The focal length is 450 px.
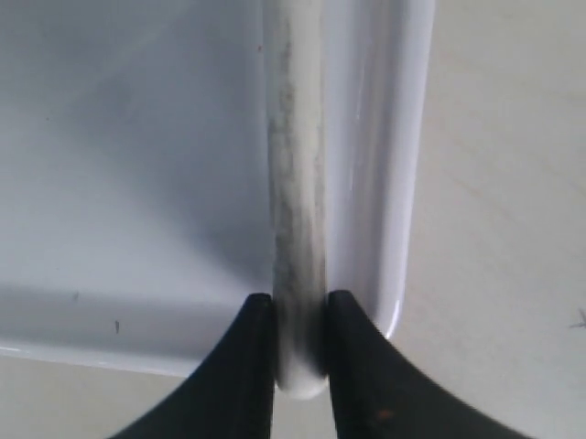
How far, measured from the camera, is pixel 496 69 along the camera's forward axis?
11.7 centimetres

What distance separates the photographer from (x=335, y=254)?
12.8cm

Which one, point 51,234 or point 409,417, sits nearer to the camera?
point 409,417

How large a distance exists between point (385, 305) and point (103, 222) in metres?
0.089

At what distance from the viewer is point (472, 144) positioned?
0.122 m

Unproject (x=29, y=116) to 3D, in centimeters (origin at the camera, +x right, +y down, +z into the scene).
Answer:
(-7.8, -2.6, 13.5)

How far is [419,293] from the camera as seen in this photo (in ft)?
0.436

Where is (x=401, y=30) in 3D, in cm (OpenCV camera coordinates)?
(2.7, -4.3, 11.3)

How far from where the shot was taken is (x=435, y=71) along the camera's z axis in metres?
0.119

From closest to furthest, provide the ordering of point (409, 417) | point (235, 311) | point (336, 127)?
point (409, 417)
point (336, 127)
point (235, 311)

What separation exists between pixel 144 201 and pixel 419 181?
81 mm

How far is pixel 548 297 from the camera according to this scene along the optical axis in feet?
0.424

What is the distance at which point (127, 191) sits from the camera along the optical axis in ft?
0.449

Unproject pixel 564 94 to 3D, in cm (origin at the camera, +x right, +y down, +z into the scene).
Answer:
(7.0, -2.8, 11.7)

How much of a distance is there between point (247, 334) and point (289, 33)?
66 millimetres

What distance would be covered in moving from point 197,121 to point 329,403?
0.319 ft

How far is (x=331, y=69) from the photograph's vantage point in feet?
0.382

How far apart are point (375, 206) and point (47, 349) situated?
0.118 metres

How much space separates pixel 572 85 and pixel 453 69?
0.098 feet

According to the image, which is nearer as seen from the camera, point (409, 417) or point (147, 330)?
point (409, 417)

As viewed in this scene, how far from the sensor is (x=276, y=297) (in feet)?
0.360

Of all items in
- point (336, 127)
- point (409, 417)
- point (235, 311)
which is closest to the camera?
point (409, 417)

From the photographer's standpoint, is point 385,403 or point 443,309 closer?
point 385,403
